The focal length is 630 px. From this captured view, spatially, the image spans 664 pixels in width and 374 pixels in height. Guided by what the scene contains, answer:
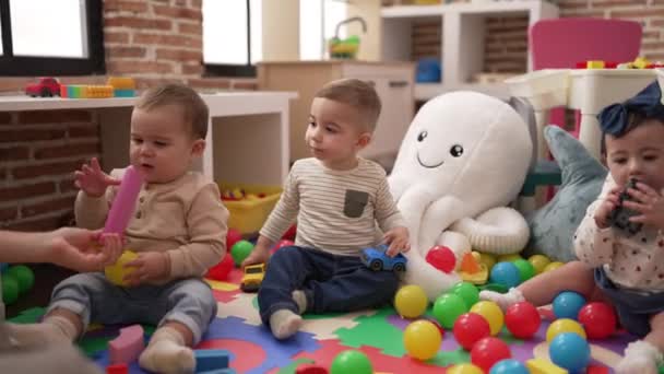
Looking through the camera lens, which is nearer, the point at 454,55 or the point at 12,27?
the point at 12,27

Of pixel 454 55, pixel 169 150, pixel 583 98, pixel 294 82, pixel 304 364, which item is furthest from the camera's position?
pixel 454 55

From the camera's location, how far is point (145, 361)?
121 centimetres

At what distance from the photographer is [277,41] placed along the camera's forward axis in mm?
3980

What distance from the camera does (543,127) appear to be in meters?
2.45

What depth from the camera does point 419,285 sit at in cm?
165

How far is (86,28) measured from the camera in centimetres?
266

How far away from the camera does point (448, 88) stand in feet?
14.7

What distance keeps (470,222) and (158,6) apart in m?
1.72

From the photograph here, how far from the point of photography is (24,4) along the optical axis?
8.16 feet

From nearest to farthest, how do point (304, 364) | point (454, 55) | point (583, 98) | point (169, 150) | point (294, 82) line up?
point (304, 364) < point (169, 150) < point (583, 98) < point (294, 82) < point (454, 55)

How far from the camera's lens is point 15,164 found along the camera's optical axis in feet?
7.46

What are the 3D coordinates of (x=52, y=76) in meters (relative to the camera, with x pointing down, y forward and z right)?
(-0.43, 2.48, -1.09)

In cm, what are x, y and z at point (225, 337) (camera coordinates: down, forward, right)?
(34, 144, -24)

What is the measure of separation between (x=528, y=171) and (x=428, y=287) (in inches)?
30.5

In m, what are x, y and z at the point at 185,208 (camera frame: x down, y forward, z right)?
(0.05, 1.49, -0.34)

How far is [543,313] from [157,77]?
200cm

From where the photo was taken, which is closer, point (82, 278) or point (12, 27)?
point (82, 278)

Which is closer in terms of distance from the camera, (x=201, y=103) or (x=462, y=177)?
(x=201, y=103)

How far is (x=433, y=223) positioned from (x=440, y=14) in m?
2.84

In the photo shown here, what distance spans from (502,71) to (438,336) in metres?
3.74

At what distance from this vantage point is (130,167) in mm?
1325

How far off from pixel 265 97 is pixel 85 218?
4.05 ft
